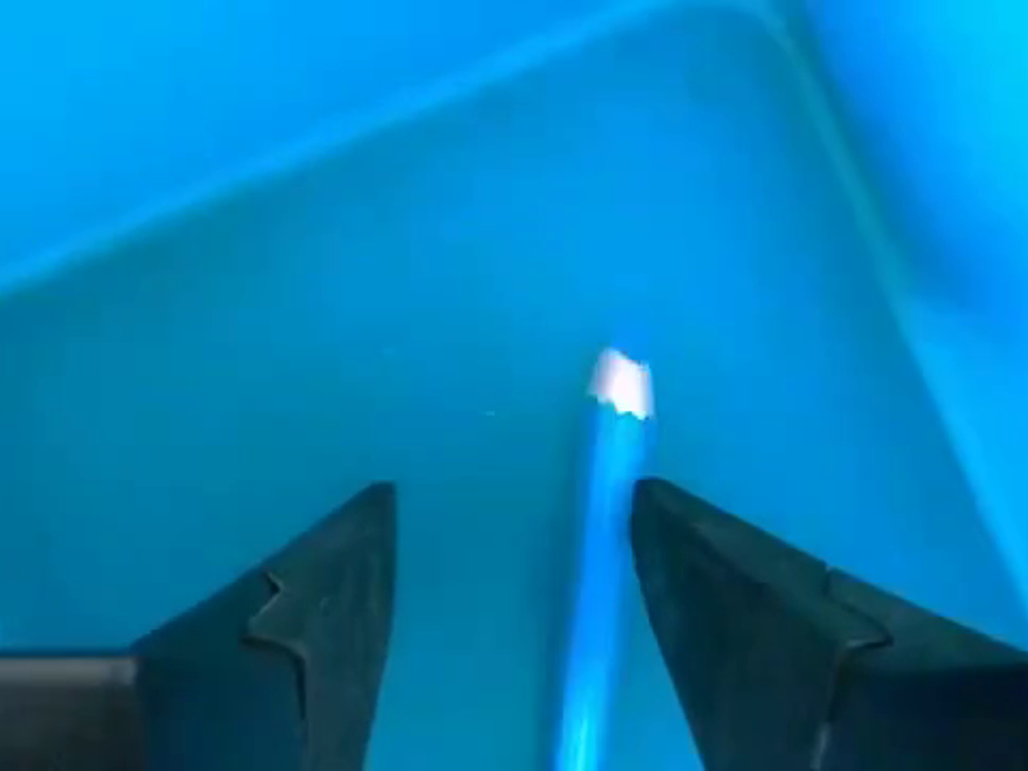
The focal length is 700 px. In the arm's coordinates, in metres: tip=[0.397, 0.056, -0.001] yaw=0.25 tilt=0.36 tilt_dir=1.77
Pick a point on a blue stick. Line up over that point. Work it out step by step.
Blue stick: at (600, 560)
Spot straight below the gripper: (509, 500)
Error right in the image ≈ 0.015 m
Error up in the image ≈ -0.010 m
Image right, in the arm's axes = (cos(yaw), sin(yaw)) = (cos(0.25), sin(0.25)) = (0.969, 0.247)
Image up, in the arm's axes = (-sin(yaw), cos(yaw)) = (-0.247, 0.969)
Move = error right * image right + error up * image up = 0.015 * (0.969, 0.247) + (-0.010) * (-0.247, 0.969) = (0.017, -0.006) m
Goal = tip + move = (0.397, 0.056) + (0.017, -0.006) = (0.414, 0.050) m
Distance to move = sqrt(0.017^2 + (-0.006)^2) = 0.018 m
Already lined up (within 0.02 m)? 0.018 < 0.02, so yes
